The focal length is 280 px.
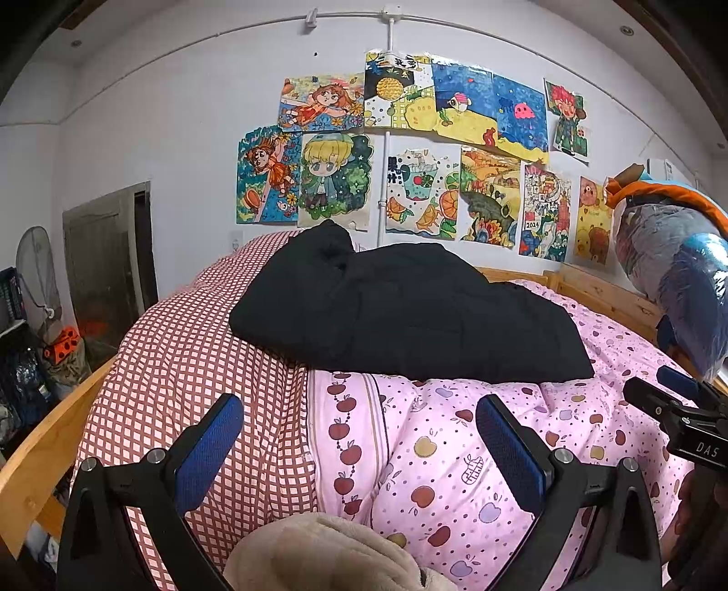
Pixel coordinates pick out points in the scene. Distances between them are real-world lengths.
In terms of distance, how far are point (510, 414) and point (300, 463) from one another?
0.190 m

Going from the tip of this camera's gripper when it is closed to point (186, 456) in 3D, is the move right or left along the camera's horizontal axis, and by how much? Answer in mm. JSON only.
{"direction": "left", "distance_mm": 50}

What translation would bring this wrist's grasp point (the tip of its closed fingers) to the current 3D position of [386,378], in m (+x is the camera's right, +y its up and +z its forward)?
(0.028, -0.031, 0.163)

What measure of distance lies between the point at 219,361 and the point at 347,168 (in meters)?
0.830

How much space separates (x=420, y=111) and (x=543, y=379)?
0.915m

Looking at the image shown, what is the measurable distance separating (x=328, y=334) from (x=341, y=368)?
0.139ft

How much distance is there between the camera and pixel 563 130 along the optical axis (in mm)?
739

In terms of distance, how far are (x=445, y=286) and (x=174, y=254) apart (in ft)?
3.653

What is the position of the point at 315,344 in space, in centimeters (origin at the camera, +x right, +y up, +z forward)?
(-4.6, -2.9, 28.9)

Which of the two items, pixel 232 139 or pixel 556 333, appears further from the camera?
pixel 232 139

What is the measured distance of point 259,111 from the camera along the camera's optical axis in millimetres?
778

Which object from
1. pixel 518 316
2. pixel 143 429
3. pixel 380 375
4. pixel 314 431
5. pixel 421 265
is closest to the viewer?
pixel 143 429

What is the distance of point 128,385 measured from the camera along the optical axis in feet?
0.583

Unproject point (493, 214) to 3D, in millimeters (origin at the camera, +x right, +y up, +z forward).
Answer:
(491, 375, 901)

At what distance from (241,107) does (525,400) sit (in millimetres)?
1189

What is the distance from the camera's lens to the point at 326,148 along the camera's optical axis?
0.836 metres

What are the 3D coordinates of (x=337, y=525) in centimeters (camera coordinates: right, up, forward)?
(-1.7, -16.0, 17.1)

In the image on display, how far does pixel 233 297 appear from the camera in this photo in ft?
1.154

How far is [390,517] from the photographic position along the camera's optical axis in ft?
0.602

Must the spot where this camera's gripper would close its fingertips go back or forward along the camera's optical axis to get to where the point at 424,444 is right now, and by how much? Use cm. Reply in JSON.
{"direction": "forward", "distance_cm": 8.0}

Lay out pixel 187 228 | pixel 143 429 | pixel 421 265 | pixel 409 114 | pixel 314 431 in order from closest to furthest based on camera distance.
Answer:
pixel 143 429, pixel 314 431, pixel 421 265, pixel 409 114, pixel 187 228

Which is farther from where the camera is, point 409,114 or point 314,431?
point 409,114

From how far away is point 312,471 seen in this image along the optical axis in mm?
213

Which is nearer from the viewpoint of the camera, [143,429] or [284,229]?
[143,429]

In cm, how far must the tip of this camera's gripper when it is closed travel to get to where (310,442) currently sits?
13.1

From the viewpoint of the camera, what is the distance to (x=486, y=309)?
1.071 ft

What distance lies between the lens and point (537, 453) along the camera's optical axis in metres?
0.064
